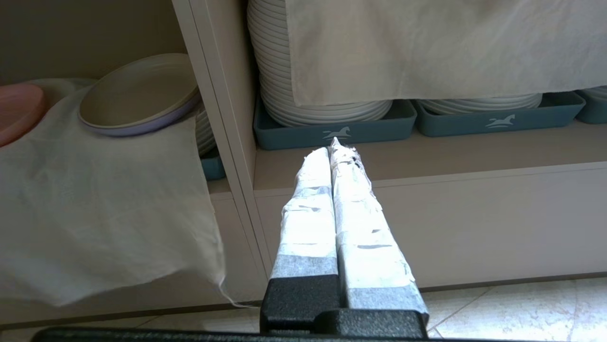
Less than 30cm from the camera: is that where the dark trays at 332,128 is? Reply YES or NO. NO
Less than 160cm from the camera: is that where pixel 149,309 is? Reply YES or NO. YES
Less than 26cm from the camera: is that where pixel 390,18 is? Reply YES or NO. NO
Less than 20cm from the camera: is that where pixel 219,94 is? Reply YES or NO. NO
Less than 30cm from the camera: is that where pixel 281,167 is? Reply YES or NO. NO
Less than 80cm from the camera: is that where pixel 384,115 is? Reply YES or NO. YES
